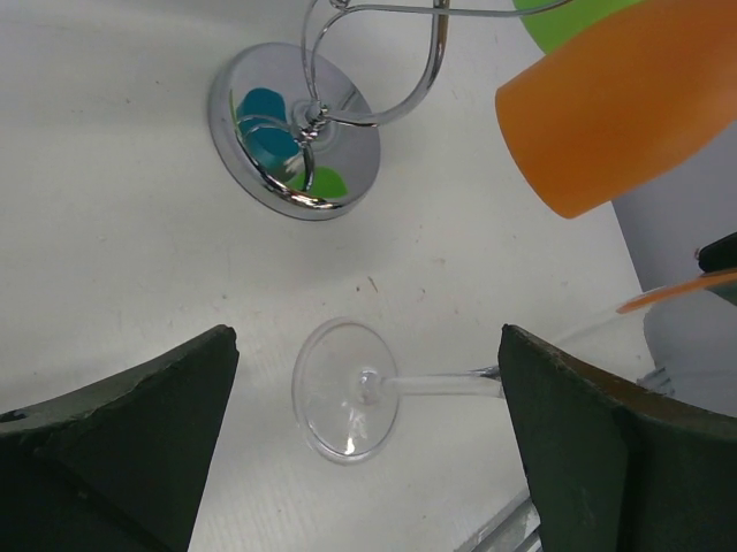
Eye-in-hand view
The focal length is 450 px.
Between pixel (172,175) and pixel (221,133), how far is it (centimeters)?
4.7 cm

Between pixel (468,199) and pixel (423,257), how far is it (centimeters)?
10.2 cm

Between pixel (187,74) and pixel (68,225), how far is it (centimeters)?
14.2 cm

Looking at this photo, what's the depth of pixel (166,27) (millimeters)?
325 mm

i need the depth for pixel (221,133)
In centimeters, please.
32.1 cm

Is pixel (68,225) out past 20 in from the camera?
no

